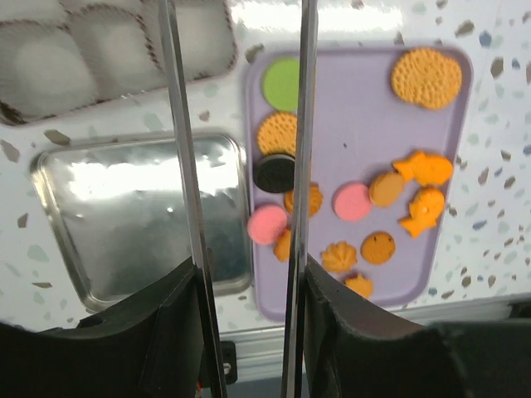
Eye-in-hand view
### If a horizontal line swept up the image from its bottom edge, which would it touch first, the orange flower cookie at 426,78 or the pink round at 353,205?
The pink round

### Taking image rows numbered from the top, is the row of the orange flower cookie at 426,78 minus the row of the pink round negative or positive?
Negative

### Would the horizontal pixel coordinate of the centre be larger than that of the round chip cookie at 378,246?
No

